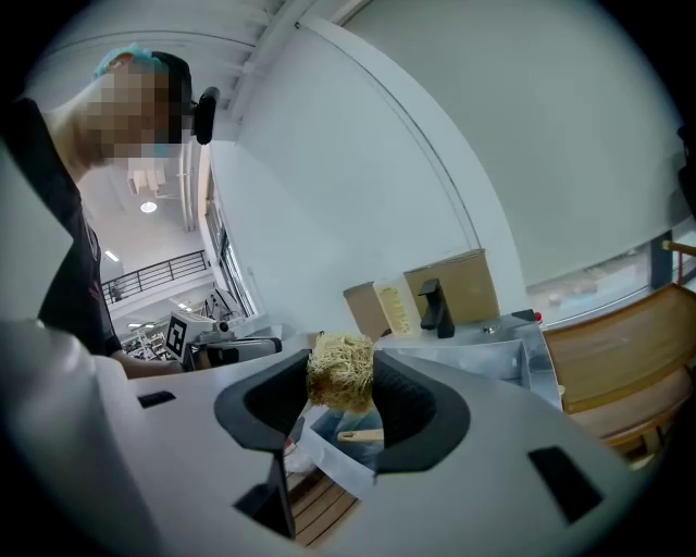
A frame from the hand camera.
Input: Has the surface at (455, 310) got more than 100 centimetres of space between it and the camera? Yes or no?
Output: No.
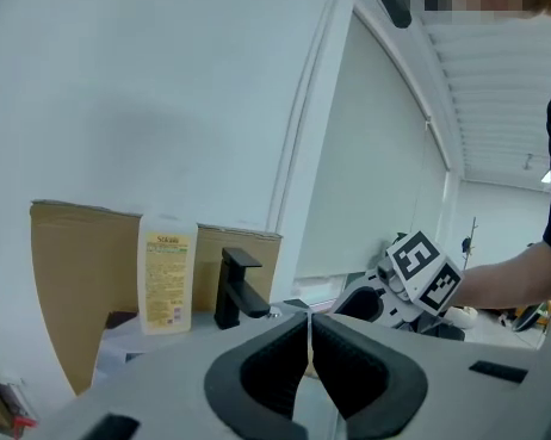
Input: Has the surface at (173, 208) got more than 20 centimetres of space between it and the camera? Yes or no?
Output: Yes.
